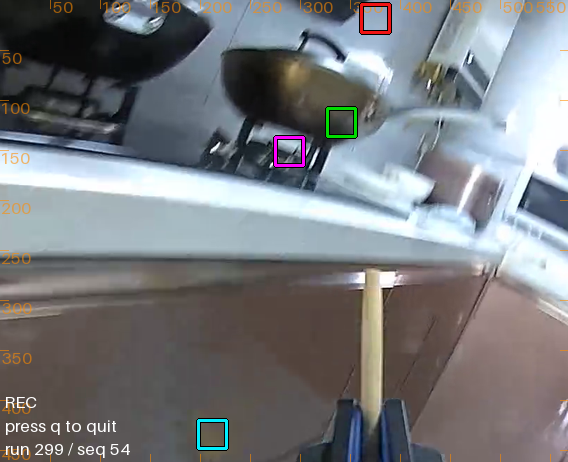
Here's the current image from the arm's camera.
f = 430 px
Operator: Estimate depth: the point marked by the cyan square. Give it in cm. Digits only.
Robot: 43.5
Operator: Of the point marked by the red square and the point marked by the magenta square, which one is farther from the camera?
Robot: point marked by the red square
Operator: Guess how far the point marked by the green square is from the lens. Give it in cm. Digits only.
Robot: 68.4
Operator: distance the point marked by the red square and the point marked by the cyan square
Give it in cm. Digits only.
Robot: 119.1
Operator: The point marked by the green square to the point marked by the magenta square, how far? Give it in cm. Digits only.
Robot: 13.0
